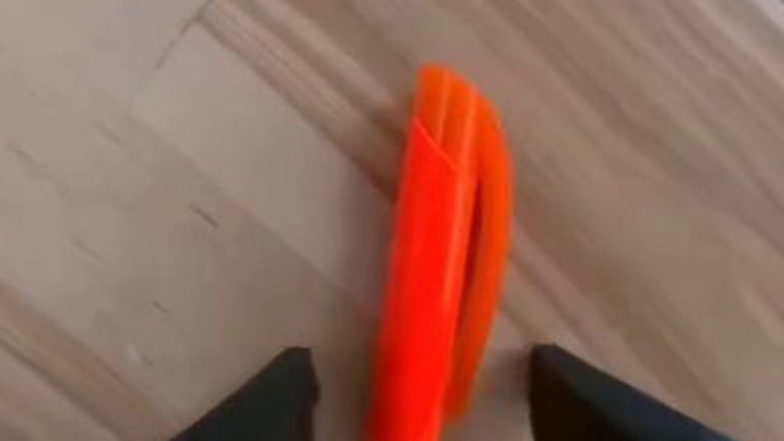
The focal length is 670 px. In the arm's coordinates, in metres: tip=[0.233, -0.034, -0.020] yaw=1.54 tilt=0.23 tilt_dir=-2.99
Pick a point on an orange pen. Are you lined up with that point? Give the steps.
Orange pen: at (421, 328)
Spot straight below the gripper: (431, 372)
Gap right in the image ≈ -0.002 m
Gap up in the image ≈ 0.011 m
Image right, in the arm's axes = (cos(yaw), sin(yaw)) = (cos(1.54), sin(1.54)) = (0.031, 1.000)
Image up, in the arm's axes = (-sin(yaw), cos(yaw)) = (-1.000, 0.031)
Move = gap right × image right + gap up × image up = -0.002 × (0.031, 1.000) + 0.011 × (-1.000, 0.031) = (-0.011, -0.002) m
Target = tip + move = (0.233, -0.034) + (-0.011, -0.002) = (0.222, -0.036) m
Length of the move = √((-0.011)² + (-0.002)²) = 0.011 m
Lined up (within 0.02 m)? 0.011 < 0.02, so yes
